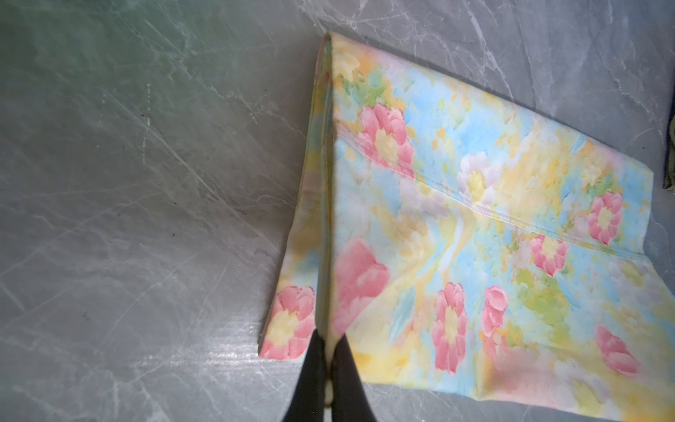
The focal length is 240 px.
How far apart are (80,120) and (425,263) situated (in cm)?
20.7

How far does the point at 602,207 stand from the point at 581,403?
17.3 cm

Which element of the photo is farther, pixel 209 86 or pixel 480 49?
pixel 480 49

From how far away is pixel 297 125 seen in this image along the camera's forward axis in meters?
0.156

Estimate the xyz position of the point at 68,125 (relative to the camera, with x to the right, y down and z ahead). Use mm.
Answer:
(-132, -39, 119)

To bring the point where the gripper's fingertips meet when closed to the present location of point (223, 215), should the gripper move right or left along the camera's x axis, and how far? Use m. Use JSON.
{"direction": "left", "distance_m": 0.065}

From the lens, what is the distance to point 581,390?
0.680 ft

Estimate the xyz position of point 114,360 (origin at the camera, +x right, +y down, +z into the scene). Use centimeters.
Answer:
(-11.9, 7.9, 13.0)

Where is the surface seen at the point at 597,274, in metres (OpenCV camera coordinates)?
(0.270, 0.064, 0.238)

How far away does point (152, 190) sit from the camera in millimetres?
132

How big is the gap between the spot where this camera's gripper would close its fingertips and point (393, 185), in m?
0.092

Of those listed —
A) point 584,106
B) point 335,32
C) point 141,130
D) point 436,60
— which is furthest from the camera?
point 584,106

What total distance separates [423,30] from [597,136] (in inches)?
9.64

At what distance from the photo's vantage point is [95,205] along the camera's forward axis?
0.124 metres

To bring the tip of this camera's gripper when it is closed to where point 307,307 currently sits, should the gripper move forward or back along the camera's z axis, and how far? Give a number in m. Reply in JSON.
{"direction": "forward", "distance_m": 0.063}

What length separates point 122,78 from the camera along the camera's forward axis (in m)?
0.125

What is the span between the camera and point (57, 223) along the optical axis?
0.392ft

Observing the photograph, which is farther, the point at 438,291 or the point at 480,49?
the point at 480,49

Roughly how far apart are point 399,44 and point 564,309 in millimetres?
268

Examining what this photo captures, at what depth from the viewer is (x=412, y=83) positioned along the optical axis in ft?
0.523

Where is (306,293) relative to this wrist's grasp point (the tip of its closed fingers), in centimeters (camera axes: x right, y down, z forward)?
(-1.6, 0.4, 6.3)

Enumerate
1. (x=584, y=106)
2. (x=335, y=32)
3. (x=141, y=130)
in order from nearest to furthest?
(x=141, y=130)
(x=335, y=32)
(x=584, y=106)

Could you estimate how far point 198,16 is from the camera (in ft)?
0.443

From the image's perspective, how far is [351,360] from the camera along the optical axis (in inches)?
2.97

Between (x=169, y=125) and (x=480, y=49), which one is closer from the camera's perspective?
(x=169, y=125)

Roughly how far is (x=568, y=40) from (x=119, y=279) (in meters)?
0.424

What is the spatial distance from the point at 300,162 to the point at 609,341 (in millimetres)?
337
